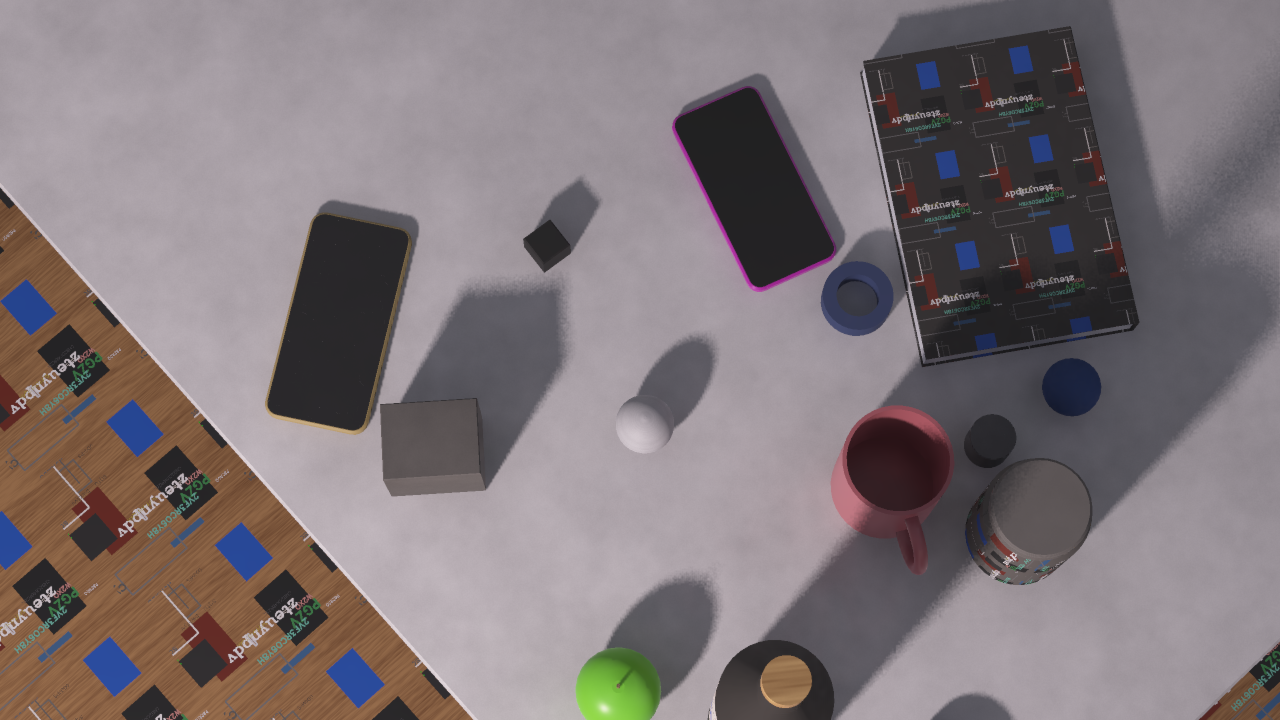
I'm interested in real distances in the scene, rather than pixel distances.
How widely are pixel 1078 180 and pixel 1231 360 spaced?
6.91 inches

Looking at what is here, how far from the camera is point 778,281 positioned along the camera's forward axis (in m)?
1.84

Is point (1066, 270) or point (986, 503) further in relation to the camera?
point (1066, 270)

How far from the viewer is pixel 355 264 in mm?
1838

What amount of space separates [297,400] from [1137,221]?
643 mm

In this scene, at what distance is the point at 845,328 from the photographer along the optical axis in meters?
1.82

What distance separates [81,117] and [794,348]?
56.8 cm

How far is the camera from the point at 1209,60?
6.192ft

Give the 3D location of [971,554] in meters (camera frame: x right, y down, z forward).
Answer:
(0.241, 0.141, 1.789)

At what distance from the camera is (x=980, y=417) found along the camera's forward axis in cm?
178.9

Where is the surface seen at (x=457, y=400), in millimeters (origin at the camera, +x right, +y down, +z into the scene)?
(-130, 29, 1755)

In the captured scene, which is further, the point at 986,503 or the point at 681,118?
the point at 681,118

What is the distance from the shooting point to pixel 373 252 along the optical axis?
1.84 meters

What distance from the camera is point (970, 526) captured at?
1.77m

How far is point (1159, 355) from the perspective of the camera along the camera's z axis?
6.017 feet

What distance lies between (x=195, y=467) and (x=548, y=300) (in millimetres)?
779

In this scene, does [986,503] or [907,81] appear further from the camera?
[907,81]
